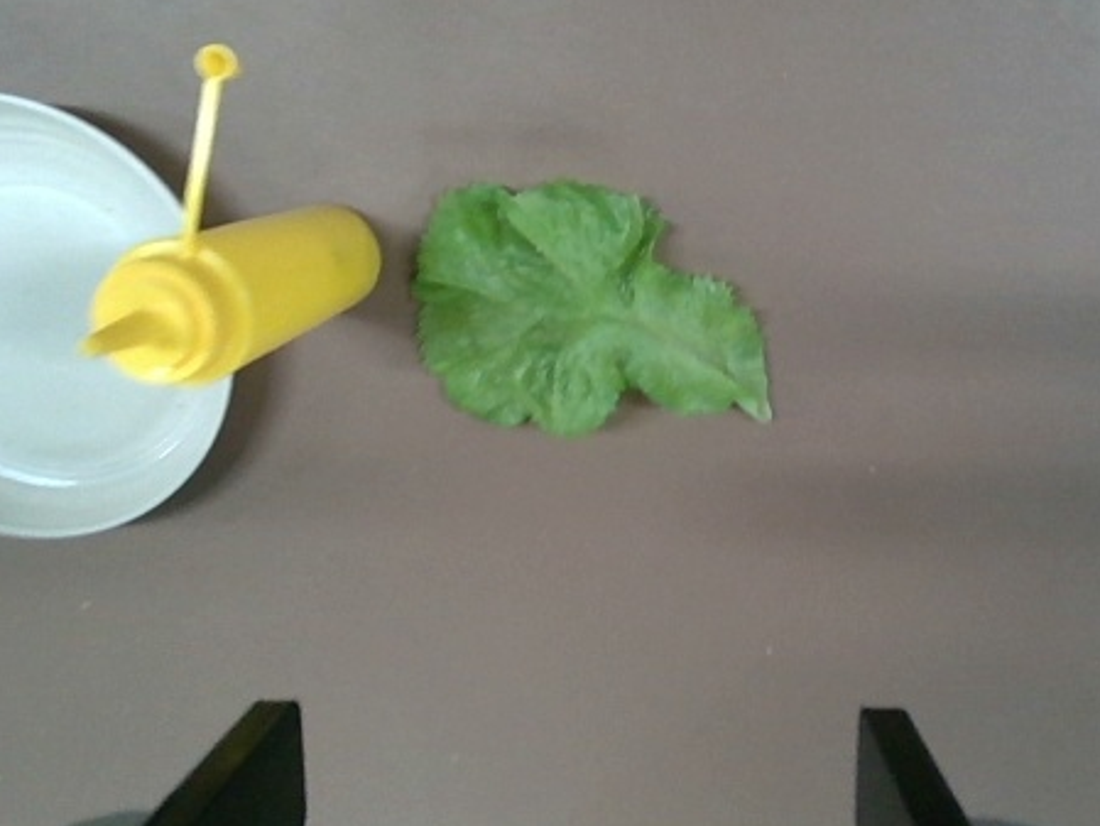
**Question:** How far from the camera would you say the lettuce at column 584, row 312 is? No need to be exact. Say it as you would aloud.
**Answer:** forty-two centimetres

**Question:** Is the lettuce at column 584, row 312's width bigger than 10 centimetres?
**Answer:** yes

